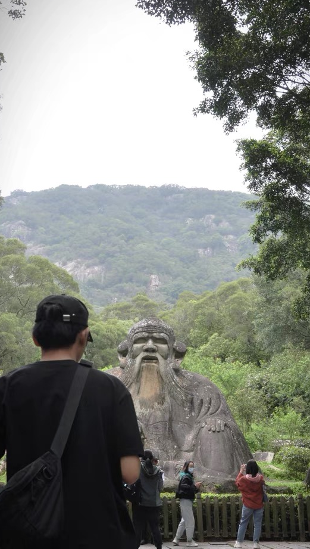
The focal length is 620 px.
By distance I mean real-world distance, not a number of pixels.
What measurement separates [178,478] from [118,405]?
920 cm

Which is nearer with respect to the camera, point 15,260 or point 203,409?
point 203,409

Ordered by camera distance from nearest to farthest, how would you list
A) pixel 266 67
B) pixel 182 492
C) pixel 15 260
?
pixel 182 492
pixel 266 67
pixel 15 260

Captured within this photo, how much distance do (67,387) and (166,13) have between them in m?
8.81

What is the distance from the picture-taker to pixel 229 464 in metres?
11.6

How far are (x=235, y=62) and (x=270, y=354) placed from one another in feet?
90.4

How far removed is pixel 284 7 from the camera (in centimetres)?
954

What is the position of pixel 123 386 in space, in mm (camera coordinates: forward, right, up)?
(2264, -117, -414)

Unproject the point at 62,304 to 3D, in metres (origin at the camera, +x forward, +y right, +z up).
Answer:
(2.40, -0.36, -0.12)

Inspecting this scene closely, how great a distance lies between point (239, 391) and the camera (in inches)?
889

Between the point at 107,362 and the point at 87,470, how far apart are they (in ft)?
133

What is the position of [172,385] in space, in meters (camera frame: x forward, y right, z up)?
(13.34, 0.39, -2.42)

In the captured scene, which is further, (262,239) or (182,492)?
(262,239)

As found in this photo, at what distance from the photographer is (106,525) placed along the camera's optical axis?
204cm

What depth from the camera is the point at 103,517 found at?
2.05m

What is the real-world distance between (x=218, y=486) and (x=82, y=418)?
31.7 feet

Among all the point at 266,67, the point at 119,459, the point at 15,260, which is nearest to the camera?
the point at 119,459

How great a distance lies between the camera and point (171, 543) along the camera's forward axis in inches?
355

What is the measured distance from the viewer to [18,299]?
39099mm

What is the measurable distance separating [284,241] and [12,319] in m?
24.5

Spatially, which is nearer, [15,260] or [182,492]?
[182,492]

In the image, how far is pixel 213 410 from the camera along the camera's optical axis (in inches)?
510

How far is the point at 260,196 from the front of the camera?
12764mm
